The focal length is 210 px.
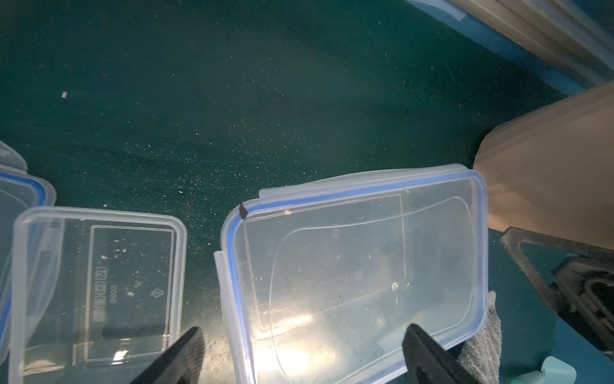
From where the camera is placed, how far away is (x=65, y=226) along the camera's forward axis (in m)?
0.162

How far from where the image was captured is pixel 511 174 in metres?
0.259

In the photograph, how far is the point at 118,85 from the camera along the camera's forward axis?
0.167m

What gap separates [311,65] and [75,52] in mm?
188

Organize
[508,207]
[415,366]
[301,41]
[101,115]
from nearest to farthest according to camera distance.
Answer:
[415,366], [101,115], [301,41], [508,207]

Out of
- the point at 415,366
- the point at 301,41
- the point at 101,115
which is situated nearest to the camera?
the point at 415,366

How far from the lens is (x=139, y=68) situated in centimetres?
17.1

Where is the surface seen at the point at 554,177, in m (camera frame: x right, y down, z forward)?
(0.261, -0.028, 0.222)

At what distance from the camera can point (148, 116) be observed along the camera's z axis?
17.6 centimetres

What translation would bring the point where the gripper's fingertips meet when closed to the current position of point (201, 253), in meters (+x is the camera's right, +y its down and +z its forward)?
(-0.094, -0.009, 0.102)

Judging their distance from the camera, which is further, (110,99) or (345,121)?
(345,121)

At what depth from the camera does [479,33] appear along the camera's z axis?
0.942ft

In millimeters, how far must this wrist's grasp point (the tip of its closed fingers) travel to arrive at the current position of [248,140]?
162

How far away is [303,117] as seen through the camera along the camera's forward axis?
0.725ft

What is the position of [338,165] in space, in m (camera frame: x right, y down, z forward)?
(0.038, -0.041, 0.239)

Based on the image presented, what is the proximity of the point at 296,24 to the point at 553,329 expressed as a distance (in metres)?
0.701

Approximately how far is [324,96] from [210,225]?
168 mm

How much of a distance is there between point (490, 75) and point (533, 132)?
0.116 meters

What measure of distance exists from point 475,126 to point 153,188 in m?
0.410

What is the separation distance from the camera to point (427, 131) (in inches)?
11.05

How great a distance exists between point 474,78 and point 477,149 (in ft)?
0.305

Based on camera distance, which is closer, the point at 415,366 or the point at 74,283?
the point at 415,366

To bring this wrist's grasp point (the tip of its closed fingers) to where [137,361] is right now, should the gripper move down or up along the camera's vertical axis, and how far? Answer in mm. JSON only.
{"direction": "down", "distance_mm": 75}

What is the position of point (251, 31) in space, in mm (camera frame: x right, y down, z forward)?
(-48, -150, 198)

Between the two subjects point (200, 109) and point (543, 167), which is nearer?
point (200, 109)

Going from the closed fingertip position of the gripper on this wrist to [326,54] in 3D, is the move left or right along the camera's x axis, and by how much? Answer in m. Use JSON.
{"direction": "right", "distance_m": 0.024}

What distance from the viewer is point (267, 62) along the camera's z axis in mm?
205
